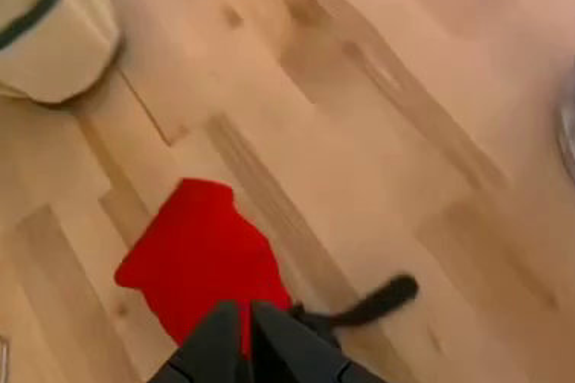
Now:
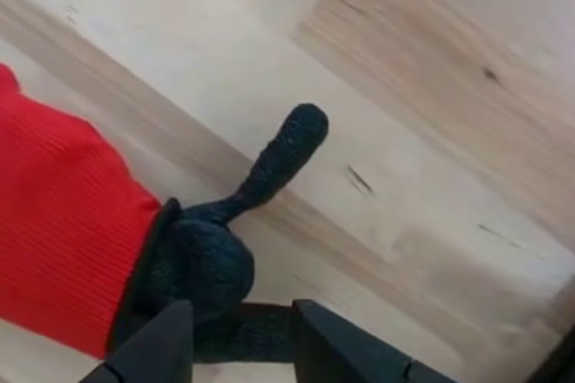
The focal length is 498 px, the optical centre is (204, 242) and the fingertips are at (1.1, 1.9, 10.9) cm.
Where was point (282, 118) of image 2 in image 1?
[387, 276]
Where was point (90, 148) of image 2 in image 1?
[266, 254]
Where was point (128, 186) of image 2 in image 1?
[279, 283]
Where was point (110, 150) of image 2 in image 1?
[273, 259]
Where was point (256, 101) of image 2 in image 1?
[377, 262]
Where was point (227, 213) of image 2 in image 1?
[334, 323]
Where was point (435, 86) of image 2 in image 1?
[509, 296]
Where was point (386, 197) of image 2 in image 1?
[450, 360]
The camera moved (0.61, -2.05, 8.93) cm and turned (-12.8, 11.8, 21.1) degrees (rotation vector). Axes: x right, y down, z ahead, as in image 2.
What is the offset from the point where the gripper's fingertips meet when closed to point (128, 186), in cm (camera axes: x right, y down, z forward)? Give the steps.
Same point in image 1: (279, 283)
Lens distortion: small
Corrected for the turn = (279, 283) rotated by (12.8, -11.8, -21.1) degrees = (167, 162)
Shift in x = 167 − 128 = 39 px
Pixels from centre = 167 − 204 = -37 px
Depth = (focal length × move right − pixels from centre × move ahead) / shift = (498 × 0.61 − (-37) × 8.93) / 39 = (303.78 − (-330.41)) / 39 = 634.19 / 39 = 16.3 cm
Right of the camera = (x − centre x) × depth / focal length = (128 − 204) × 16.3 / 498 = -2.5 cm
Down from the camera = (y − centre y) × depth / focal length = (186 − 242) × 16.3 / 498 = -1.8 cm
From the fingertips = (right, down, depth) − fingertips = (-2.5, -1.8, 16.3) − (1.1, 1.9, 10.9) = (-3.6, -3.7, 5.4) cm
Would the fingertips close on that exact spot? no
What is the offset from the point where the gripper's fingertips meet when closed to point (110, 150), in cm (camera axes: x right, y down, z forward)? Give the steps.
Same point in image 1: (273, 259)
Lens distortion: small
Corrected for the turn = (273, 259) rotated by (12.8, -11.8, -21.1) degrees = (153, 141)
Shift in x = 153 − 110 = 43 px
Pixels from centre = 153 − 204 = -51 px
Depth = (focal length × move right − pixels from centre × move ahead) / shift = (498 × 0.61 − (-51) × 8.93) / 43 = (303.78 − (-455.43)) / 43 = 759.21 / 43 = 17.7 cm
Right of the camera = (x − centre x) × depth / focal length = (110 − 204) × 17.7 / 498 = -3.3 cm
Down from the camera = (y − centre y) × depth / focal length = (150 − 242) × 17.7 / 498 = -3.3 cm
From the fingertips = (right, down, depth) − fingertips = (-3.3, -3.3, 17.7) − (1.1, 1.9, 10.9) = (-4.4, -5.2, 6.8) cm
Would the fingertips close on that exact spot? no
